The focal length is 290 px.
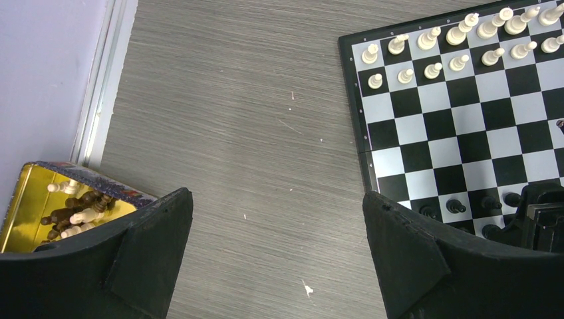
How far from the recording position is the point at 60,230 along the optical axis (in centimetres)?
38.3

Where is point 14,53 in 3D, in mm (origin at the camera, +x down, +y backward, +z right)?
(-128, -338, -317)

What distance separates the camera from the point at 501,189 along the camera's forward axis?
315mm

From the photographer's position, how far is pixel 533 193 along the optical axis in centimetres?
20.4

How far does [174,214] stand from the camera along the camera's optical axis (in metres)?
0.124

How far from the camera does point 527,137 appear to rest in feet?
1.026

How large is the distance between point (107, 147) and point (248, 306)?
28.9 centimetres

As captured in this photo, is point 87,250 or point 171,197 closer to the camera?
point 87,250

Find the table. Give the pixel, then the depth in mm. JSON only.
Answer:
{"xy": [233, 100], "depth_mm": 375}

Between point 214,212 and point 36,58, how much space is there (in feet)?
0.993

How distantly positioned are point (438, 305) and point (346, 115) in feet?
0.972

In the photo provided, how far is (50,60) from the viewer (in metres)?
0.386

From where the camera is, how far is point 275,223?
1.201 feet

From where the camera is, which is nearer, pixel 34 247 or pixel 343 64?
pixel 343 64

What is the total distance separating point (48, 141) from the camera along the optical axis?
41.7 cm

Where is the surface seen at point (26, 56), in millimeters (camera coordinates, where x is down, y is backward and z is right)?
(-130, -352, -316)

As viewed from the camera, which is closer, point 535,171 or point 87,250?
point 87,250

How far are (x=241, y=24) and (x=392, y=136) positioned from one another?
0.241 meters
